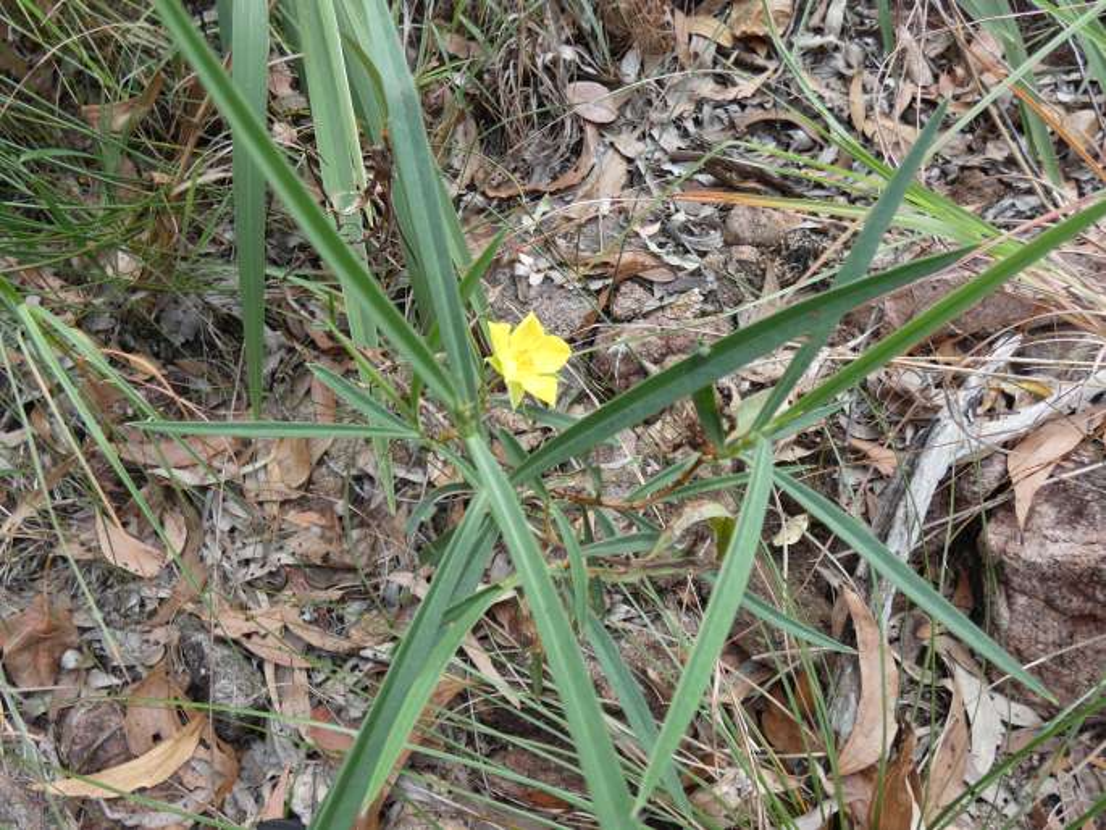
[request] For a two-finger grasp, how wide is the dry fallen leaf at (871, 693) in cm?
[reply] 2.2 cm
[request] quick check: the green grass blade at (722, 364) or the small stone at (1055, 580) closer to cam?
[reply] The green grass blade
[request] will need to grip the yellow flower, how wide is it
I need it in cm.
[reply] 4.8 cm
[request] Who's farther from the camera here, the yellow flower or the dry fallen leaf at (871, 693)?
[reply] The dry fallen leaf
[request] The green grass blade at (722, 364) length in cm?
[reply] 20.8 cm
